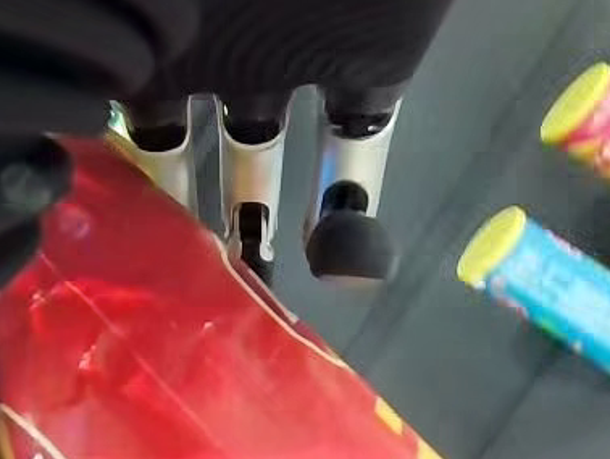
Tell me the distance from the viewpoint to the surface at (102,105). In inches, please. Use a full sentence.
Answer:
The surface at (102,105) lies at roughly 2.4 inches from the camera.
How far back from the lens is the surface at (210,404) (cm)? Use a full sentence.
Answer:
The distance from the camera to the surface at (210,404) is 8.8 centimetres.
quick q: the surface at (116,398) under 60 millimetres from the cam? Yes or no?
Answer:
no
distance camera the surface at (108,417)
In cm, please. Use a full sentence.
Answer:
In camera coordinates, the surface at (108,417) has a depth of 8.3 centimetres.
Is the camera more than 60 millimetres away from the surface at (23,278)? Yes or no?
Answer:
yes
